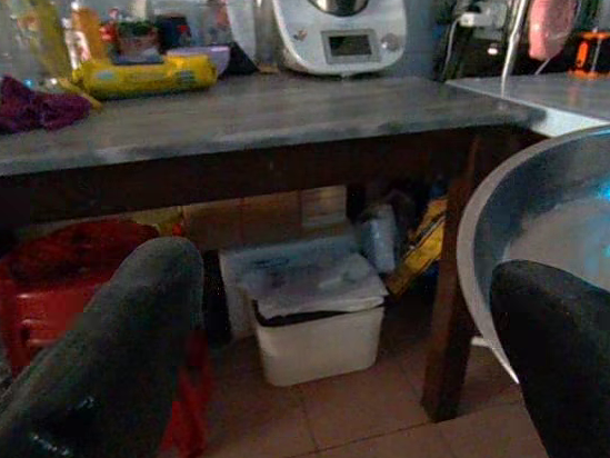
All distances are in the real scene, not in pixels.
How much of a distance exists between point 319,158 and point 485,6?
0.724 meters

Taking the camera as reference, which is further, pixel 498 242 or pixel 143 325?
pixel 498 242

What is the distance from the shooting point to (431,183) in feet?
3.592

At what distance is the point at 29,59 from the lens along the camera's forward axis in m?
0.980

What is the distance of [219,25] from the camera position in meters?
1.072

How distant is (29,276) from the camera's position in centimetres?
77.7

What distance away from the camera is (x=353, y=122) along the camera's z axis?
1.981 ft

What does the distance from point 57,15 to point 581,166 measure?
1092 millimetres

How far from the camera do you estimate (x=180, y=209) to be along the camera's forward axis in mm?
1101

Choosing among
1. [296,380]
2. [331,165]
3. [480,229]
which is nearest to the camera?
[480,229]

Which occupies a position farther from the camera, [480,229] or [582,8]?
[582,8]

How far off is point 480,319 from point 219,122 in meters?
0.551

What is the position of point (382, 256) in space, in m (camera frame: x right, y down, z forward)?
(0.196, 0.070, 1.138)

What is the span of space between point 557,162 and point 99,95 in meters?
0.785

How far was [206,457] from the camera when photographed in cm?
94.8

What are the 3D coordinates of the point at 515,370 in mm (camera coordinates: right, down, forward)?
(43, 29, 91)

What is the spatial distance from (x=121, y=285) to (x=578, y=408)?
77 mm

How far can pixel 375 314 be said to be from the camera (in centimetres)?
103.5

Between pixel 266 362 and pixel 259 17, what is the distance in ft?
2.657

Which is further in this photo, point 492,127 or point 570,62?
point 570,62

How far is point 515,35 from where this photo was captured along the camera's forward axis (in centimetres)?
94.2

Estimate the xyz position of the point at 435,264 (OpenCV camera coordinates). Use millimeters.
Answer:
(335, 91, 1157)

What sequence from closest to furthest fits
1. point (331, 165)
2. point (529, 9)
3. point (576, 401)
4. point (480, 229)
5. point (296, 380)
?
point (576, 401), point (480, 229), point (331, 165), point (529, 9), point (296, 380)
